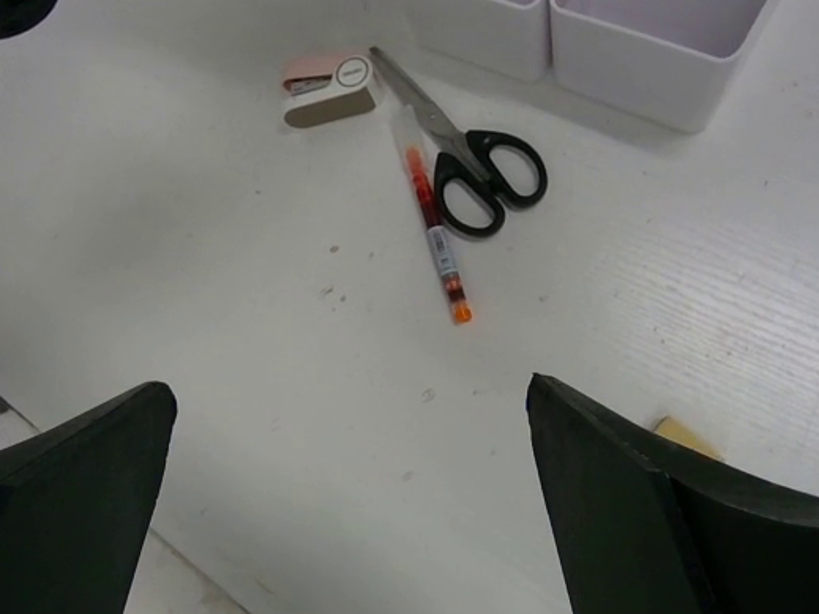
Relative to the hand, does the white six-compartment container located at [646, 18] fall on the left or right?

right

How far past the fingertips, in the pointing direction, is the white six-compartment container, in centimetres?

26.3

Side of the black-handled scissors with respect to the end effector: left or right?

right

How far should I advance the hand so its fingertips are level with the black-handled scissors, in centimetres?

22.8

